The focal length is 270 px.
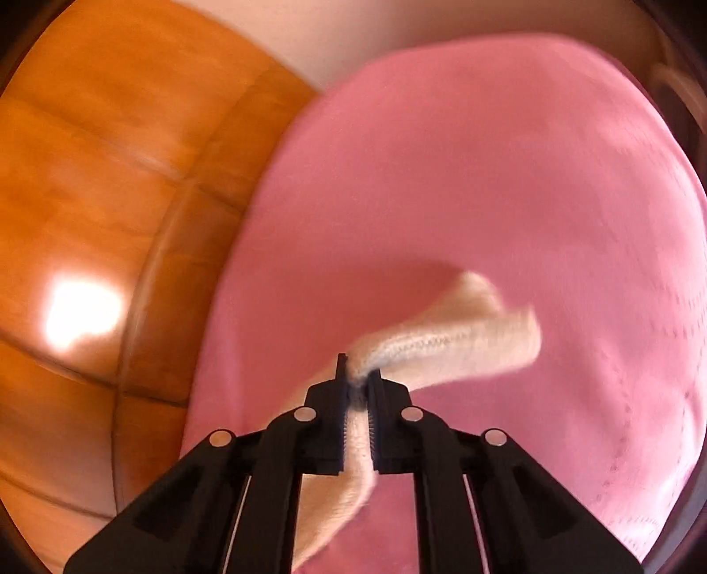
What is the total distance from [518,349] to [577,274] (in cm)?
6.3

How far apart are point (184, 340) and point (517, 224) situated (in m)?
0.501

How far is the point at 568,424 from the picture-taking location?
99mm

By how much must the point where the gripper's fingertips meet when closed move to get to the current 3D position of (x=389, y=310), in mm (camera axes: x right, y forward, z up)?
(25, 71, 24)

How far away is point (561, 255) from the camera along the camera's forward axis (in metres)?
0.131

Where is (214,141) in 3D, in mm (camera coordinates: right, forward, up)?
(-258, 397, 280)

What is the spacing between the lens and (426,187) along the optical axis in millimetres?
221

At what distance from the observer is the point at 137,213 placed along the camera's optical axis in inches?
13.09

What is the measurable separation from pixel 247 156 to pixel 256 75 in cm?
20.7

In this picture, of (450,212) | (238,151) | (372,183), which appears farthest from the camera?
(238,151)

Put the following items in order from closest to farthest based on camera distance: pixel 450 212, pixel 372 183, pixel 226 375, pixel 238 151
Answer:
pixel 450 212
pixel 372 183
pixel 226 375
pixel 238 151

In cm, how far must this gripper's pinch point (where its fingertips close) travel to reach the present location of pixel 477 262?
10.9

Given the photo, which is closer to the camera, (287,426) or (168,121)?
(287,426)

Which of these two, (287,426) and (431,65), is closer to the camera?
(287,426)

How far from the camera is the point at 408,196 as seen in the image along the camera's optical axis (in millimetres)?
228

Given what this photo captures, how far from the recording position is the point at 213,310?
423mm

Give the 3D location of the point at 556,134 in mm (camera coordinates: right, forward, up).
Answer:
(165, 146, 129)

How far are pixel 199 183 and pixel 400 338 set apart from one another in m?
0.459

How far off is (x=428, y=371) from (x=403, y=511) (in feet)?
0.357

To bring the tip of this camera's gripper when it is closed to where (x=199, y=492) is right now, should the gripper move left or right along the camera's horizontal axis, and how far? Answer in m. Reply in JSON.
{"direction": "left", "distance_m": 0.038}

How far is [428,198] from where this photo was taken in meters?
0.216

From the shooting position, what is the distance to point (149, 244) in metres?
0.355

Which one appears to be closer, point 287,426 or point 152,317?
point 287,426

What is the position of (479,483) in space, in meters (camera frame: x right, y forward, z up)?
(0.035, 0.056, -0.053)

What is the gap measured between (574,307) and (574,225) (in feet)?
0.181

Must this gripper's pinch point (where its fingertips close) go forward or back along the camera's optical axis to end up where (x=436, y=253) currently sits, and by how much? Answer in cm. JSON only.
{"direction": "forward", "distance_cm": 6.5}

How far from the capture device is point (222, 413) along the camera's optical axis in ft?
1.015
